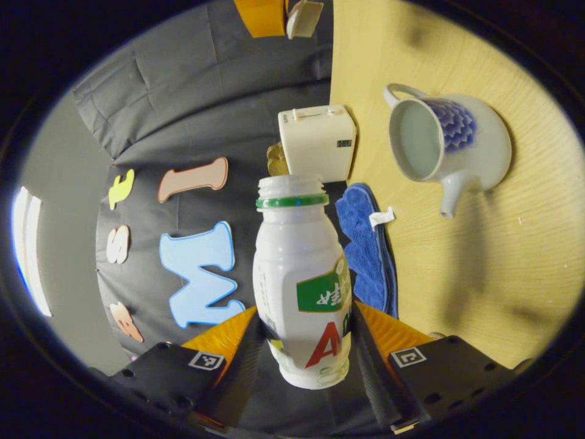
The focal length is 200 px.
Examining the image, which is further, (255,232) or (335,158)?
(255,232)

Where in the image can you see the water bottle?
(300, 280)

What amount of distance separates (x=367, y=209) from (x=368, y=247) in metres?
0.086

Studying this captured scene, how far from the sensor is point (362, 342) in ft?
0.267

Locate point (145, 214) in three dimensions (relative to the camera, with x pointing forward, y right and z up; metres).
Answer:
(0.633, -0.605, 0.025)

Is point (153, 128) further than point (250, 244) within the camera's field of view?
Yes

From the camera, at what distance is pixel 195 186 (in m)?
0.646

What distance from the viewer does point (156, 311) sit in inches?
20.33

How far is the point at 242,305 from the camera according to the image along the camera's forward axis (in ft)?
1.576

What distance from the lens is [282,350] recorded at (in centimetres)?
9.6

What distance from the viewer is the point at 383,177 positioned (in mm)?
317

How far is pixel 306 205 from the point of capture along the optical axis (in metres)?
0.092

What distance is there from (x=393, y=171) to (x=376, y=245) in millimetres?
152

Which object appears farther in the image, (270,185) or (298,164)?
(298,164)

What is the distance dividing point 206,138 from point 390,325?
87.2 centimetres

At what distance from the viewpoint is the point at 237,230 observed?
0.556m

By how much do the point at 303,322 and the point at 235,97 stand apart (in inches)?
32.62

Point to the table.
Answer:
(498,268)

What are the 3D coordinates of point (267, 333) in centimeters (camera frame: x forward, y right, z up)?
(10.6, -1.8, -8.3)
